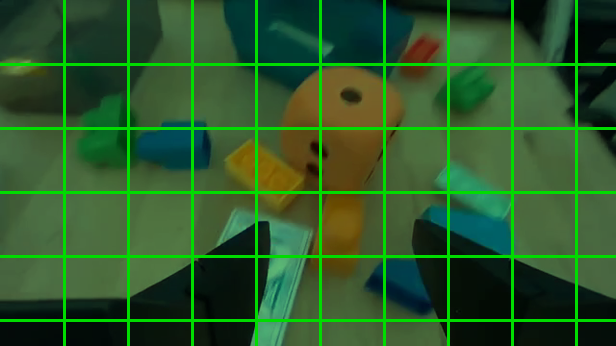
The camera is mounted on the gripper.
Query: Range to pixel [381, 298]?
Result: 0.23 metres
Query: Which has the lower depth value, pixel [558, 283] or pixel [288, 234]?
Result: Pixel [558, 283]
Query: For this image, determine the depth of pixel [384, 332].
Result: 0.22 metres
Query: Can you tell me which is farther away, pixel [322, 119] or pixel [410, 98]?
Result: Pixel [410, 98]
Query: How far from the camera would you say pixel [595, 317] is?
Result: 0.04 metres
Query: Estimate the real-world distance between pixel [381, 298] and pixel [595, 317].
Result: 0.20 metres
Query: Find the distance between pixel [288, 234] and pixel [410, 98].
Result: 0.23 metres
